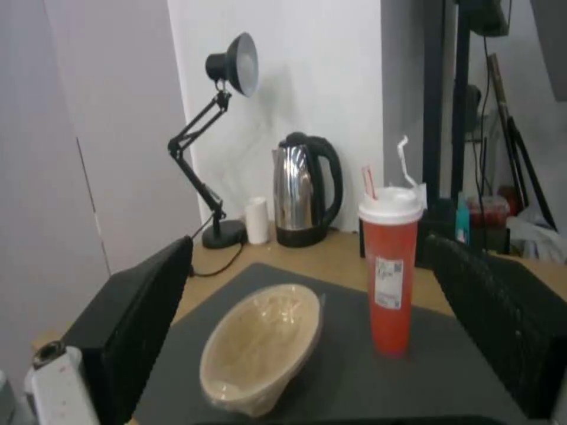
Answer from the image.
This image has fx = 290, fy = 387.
front-most of pixel 162,97, pixel 309,97	Pixel 309,97
front-most of the tan paper bowl @ 263,345, pixel 328,286	The tan paper bowl @ 263,345
front-most of pixel 434,137, pixel 117,164	Pixel 434,137
front-most of pixel 546,235, pixel 320,404	Pixel 320,404
distance from pixel 434,137 to the tan paper bowl @ 263,345	610 mm
